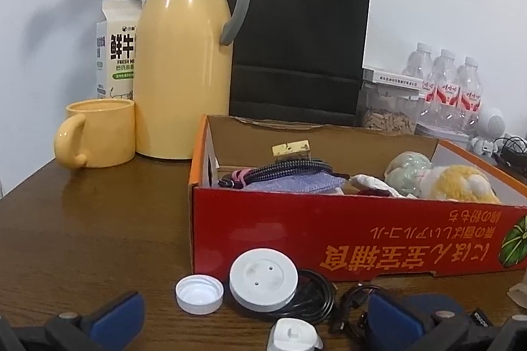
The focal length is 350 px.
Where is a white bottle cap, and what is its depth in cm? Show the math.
Pixel: (263, 280)
Endpoints: (229, 280), (297, 280)
Size in the image = 297 - 229 = 68 px
Real size ~ 4.0 cm
Distance from the camera = focal length * real size / size in the image = 350 * 4.0 / 68 = 20.6 cm
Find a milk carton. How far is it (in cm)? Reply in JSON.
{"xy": [116, 31], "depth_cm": 46.2}
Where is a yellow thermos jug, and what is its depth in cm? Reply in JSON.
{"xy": [187, 29], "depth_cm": 39.9}
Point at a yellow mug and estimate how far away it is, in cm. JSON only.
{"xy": [95, 135], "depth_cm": 40.4}
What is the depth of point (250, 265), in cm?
21.1
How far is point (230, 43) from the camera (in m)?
0.433
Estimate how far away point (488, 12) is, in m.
0.597
